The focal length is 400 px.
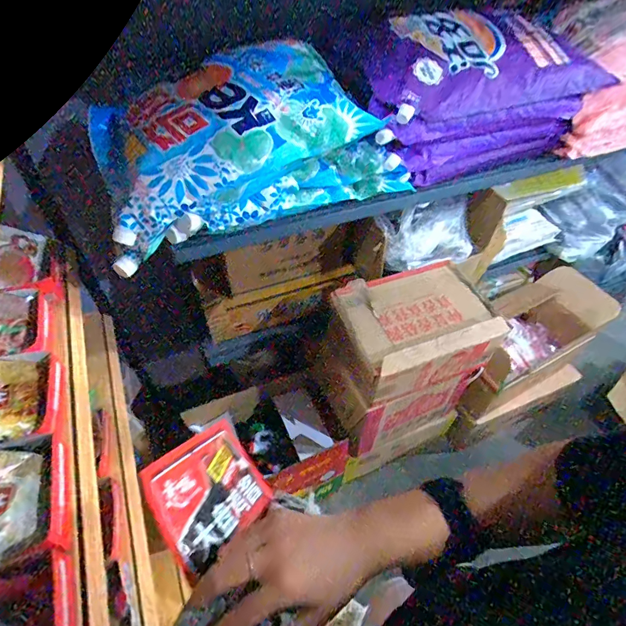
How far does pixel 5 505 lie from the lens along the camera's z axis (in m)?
0.504

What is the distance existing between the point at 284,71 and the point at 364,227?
13.27 inches

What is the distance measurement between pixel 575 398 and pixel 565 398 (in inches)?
1.40

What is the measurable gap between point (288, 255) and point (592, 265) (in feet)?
3.785

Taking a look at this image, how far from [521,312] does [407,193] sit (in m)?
0.692

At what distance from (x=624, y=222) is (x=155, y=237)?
4.599 ft

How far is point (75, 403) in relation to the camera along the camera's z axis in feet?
2.177

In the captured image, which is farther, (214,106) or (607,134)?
(607,134)

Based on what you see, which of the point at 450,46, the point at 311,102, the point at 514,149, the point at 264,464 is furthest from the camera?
the point at 264,464

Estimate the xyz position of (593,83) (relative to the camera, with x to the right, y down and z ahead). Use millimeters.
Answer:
(560, -456, 792)

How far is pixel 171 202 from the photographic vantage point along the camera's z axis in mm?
677

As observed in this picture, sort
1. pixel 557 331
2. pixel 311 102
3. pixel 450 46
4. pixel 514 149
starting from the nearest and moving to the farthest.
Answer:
pixel 311 102
pixel 450 46
pixel 514 149
pixel 557 331

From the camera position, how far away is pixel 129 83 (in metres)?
0.764

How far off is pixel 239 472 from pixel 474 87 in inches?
30.55

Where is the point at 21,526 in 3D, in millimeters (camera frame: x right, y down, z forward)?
(-366, 268, 499)

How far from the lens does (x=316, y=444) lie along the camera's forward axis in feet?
3.445

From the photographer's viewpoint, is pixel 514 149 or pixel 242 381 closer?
pixel 514 149

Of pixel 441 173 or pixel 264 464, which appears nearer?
pixel 441 173

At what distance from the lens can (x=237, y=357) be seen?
1.076 meters

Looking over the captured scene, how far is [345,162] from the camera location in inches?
30.78

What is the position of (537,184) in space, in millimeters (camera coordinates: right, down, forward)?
(598, -342, 1060)

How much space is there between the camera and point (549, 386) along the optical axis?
131.5cm

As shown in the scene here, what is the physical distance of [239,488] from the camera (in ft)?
1.375
